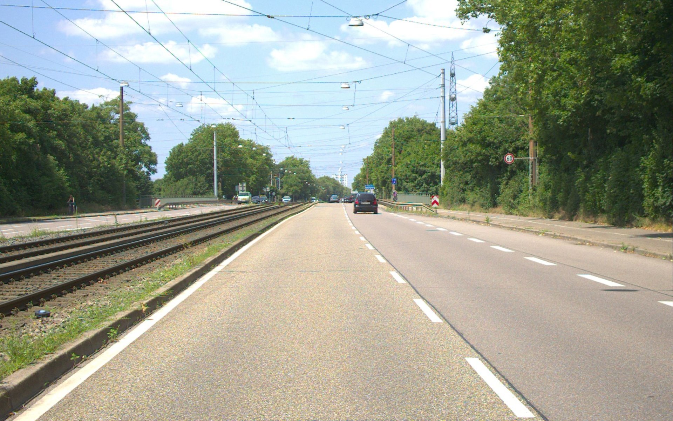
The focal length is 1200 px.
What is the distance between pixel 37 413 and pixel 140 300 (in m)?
6.89

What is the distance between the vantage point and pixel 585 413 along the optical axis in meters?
8.42

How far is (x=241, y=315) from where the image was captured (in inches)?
572

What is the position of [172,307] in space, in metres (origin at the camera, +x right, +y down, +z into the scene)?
(-2.12, 1.32, 15.76)

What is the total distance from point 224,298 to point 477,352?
6.27 metres

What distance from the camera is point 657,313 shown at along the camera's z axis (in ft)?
50.5

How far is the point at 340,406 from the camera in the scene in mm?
8531

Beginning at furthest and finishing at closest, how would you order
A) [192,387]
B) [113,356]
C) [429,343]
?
[429,343] > [113,356] > [192,387]

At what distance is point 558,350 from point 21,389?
5.45 m

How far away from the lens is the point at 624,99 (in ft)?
149

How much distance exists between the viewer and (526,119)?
75645 mm

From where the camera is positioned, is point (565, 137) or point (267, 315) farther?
point (565, 137)

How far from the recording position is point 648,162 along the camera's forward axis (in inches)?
1770

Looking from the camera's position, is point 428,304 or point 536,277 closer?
point 428,304

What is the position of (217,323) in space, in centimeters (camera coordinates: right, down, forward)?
(-134, 134, 1379)

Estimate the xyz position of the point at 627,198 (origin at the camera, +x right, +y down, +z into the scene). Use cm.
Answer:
(1182, -31, 4830)

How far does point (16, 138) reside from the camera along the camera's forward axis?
76272 millimetres

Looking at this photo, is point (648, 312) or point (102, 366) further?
point (648, 312)

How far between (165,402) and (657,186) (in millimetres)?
37417

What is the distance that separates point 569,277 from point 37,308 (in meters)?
9.82

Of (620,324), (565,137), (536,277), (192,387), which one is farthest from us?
(565,137)

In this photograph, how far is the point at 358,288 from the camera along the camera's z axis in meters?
18.8

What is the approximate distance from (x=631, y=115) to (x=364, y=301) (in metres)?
34.1
